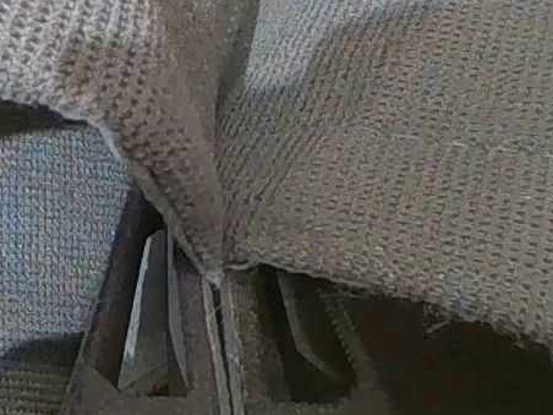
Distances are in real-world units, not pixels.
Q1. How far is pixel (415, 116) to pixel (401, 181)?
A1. Approximately 1.2 cm.

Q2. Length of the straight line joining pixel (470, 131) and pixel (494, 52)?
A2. Approximately 1.6 cm.

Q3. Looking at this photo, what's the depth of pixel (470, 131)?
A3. Approximately 11.8 cm.

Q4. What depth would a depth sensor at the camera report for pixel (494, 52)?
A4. Approximately 12.6 cm.

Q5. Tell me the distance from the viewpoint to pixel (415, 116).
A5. Approximately 12.0 cm.

